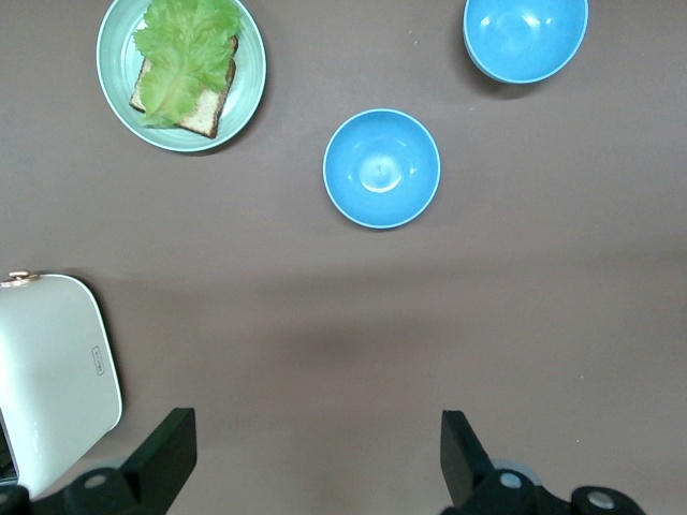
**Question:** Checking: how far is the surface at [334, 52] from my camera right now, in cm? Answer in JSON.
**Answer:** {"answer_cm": 49.8}

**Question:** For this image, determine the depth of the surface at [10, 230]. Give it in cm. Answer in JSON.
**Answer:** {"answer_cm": 54.2}

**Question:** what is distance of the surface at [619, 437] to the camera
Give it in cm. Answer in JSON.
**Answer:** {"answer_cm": 58.1}

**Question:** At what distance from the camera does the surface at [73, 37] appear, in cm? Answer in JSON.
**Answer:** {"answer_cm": 49.9}

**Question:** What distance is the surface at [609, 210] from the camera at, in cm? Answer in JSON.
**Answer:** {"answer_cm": 52.6}

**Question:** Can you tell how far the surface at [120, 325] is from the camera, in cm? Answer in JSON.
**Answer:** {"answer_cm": 56.3}

